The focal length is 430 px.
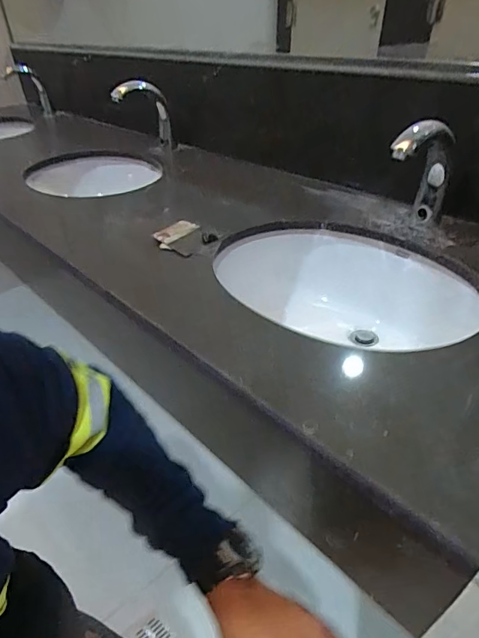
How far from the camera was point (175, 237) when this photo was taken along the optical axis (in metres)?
0.80

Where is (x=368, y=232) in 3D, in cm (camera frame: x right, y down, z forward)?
(23.5, -15.3, 83.6)

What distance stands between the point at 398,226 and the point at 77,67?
140.4 cm

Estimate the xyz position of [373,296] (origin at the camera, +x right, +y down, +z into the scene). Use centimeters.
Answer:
(25.9, -3.9, 87.0)

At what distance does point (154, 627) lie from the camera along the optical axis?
0.95 metres

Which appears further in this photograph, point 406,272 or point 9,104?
point 9,104

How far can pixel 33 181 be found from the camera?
1.32 metres

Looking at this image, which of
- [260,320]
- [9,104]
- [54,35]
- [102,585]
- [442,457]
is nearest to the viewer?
[442,457]

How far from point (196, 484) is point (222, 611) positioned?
11.4 centimetres

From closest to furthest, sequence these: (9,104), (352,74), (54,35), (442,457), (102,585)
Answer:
(442,457) < (352,74) < (102,585) < (54,35) < (9,104)

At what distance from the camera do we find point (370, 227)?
0.84m

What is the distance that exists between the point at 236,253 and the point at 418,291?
1.144 ft

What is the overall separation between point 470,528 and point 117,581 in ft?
3.42

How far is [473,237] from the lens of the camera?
765 mm

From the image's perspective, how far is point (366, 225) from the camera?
0.85 m

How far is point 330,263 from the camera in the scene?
2.918 ft

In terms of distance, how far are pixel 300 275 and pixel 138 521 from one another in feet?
2.09

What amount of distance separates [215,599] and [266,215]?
0.77 meters

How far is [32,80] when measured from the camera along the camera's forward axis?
1.70m

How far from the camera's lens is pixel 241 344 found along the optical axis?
59.5 centimetres

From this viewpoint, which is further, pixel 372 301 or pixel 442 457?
pixel 372 301

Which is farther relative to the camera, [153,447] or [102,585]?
[102,585]

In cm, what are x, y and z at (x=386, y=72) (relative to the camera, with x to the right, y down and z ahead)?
(25.9, -43.1, 85.7)
